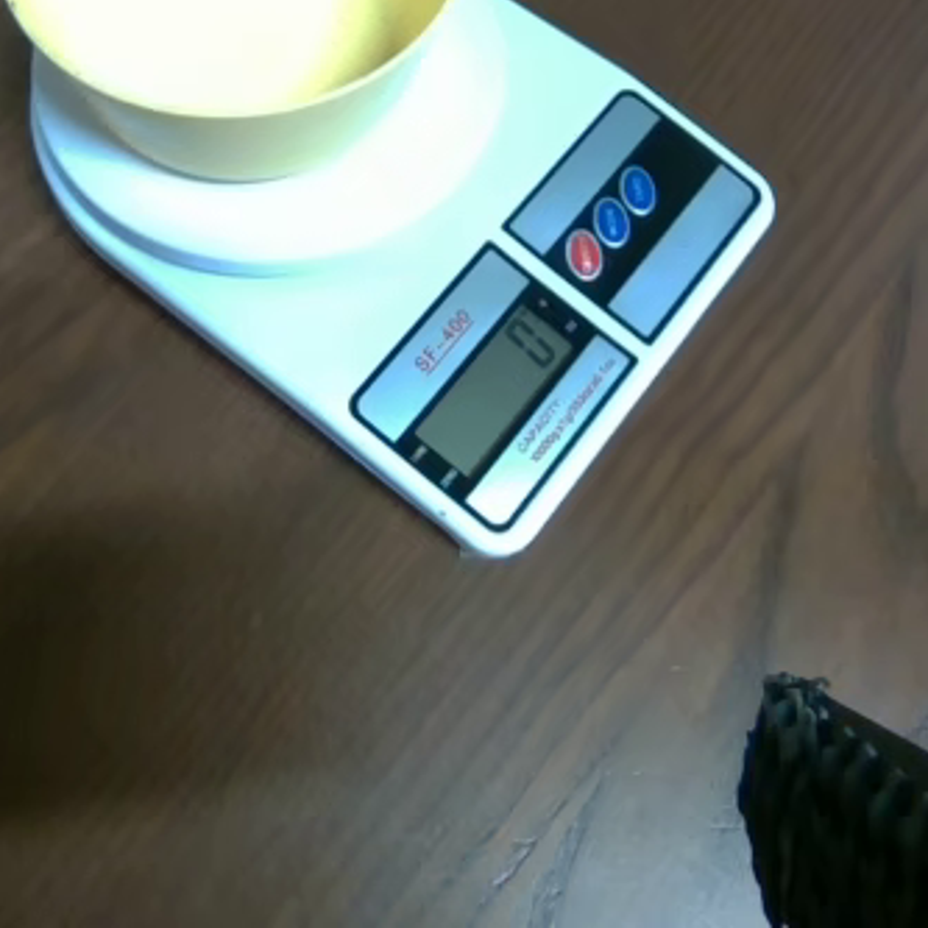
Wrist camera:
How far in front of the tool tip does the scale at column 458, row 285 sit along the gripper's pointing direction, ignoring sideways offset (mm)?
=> ~181 millimeters
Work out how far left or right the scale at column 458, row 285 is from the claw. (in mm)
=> 35 millimeters right
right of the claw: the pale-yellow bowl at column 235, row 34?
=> no
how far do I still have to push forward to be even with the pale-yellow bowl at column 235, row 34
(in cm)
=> ~21.5 centimeters
